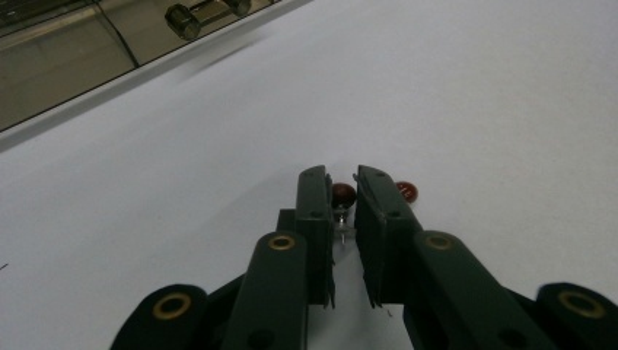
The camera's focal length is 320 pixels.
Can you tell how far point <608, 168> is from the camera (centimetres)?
about 13.0 cm
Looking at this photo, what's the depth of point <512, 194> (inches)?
about 4.8 in
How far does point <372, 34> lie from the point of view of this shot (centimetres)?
about 15.8 cm
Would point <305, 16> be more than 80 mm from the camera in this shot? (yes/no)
yes
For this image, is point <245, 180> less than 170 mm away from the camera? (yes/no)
yes
